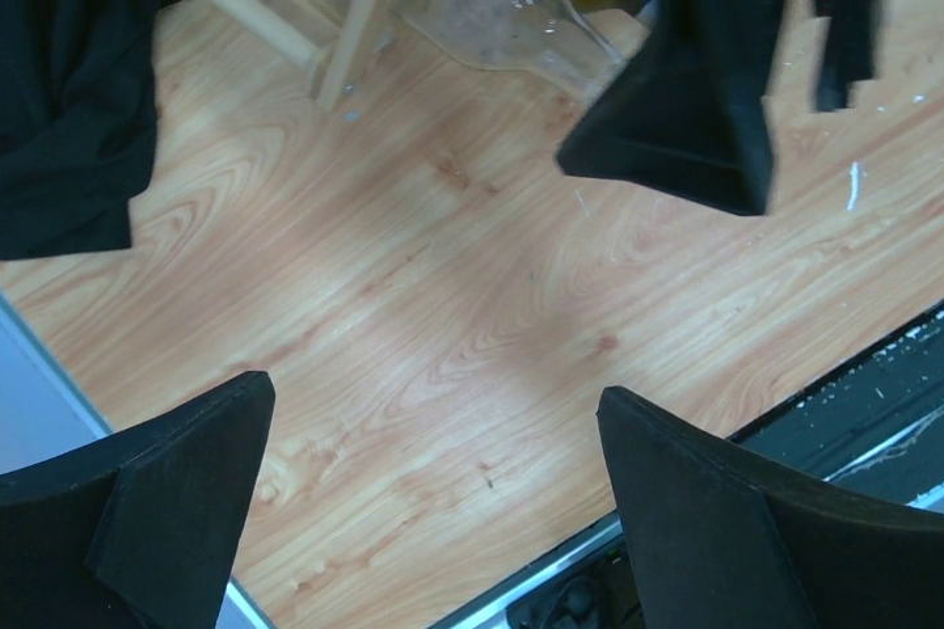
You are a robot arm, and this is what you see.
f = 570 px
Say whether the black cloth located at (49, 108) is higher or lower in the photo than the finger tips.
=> Higher
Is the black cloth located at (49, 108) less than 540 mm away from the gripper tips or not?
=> Yes
